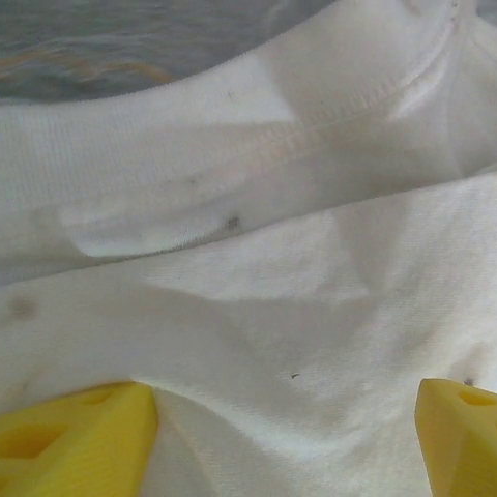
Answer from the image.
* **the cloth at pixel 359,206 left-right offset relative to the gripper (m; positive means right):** 0.021
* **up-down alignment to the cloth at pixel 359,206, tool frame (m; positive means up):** 0.034
